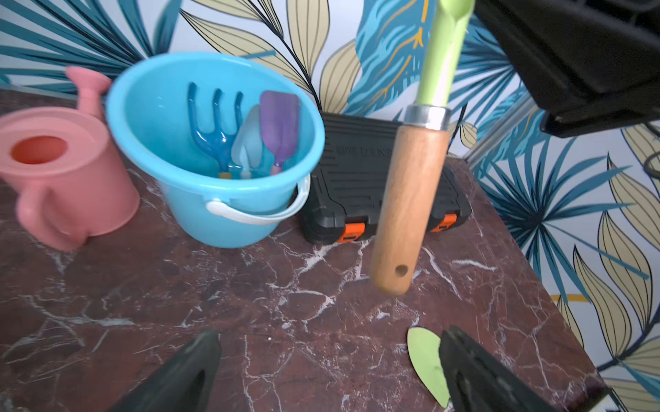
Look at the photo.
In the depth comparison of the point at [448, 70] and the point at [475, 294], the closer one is the point at [448, 70].
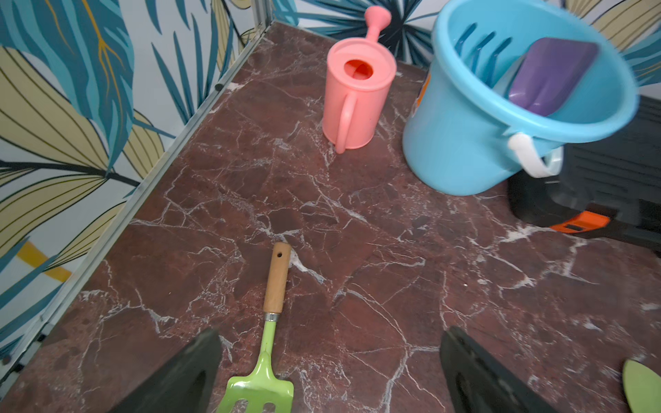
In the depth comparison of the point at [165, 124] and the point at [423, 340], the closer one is the point at [423, 340].
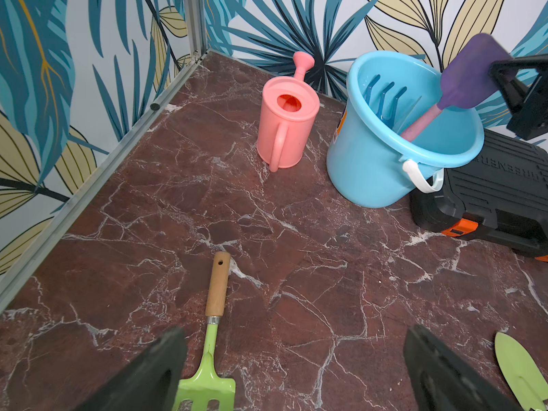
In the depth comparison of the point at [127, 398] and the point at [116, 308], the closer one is the point at [127, 398].
